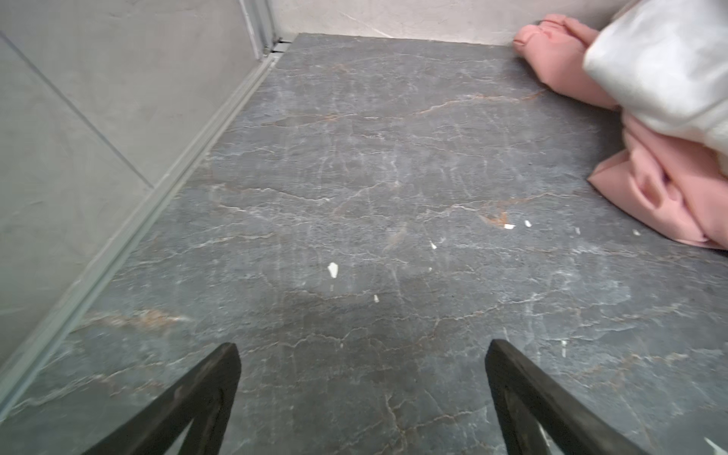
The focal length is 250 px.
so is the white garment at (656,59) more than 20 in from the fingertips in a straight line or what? nope
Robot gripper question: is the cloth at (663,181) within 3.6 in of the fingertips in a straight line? nope
